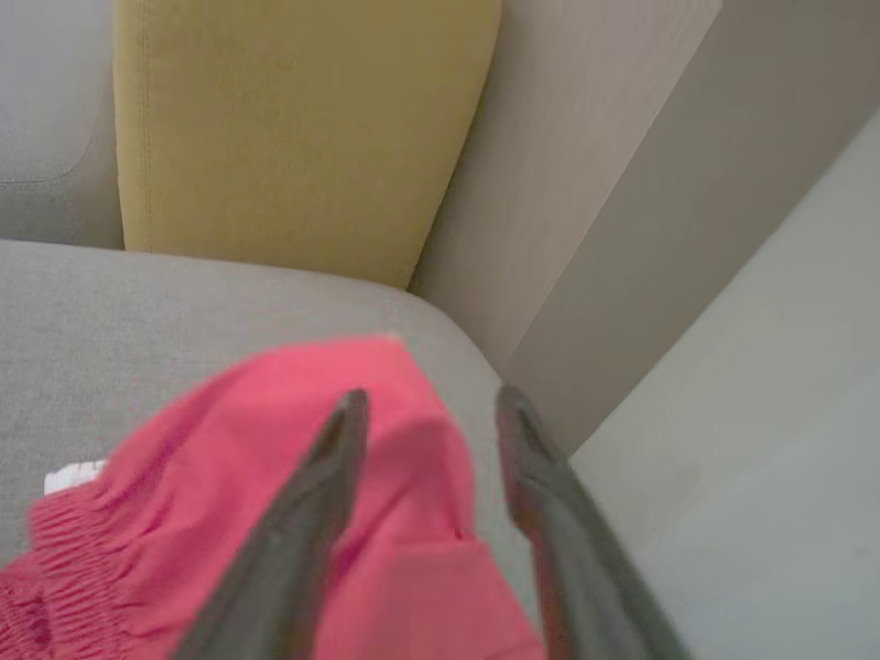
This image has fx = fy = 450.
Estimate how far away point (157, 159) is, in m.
0.37
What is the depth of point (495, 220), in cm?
43.6
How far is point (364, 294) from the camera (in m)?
0.41
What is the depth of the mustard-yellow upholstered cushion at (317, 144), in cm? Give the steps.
True size ~ 30.8 cm
Edge pixels: (117, 144), (463, 144)
Apparent size = 463 - 117 = 346 px
Distance = focal length * true size / apparent size = 450 * 30.8 / 346 = 40.1 cm
